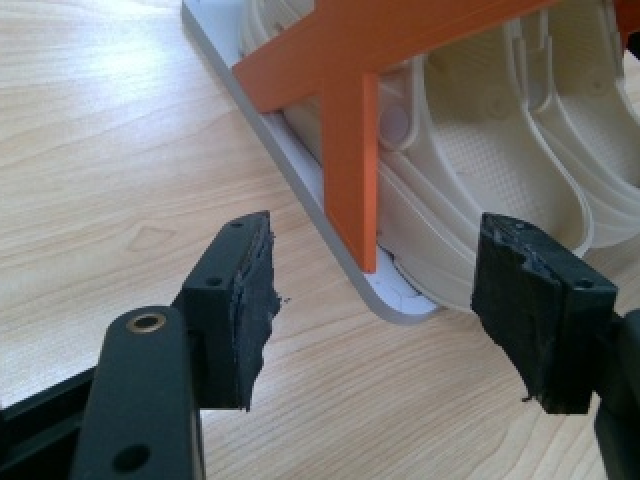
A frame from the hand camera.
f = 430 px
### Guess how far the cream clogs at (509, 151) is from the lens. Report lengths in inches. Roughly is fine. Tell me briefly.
I'd estimate 9 inches.

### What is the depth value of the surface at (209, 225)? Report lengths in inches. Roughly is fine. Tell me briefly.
I'd say 8 inches.

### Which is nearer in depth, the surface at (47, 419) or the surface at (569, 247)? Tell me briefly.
The surface at (47, 419) is nearer the lens.

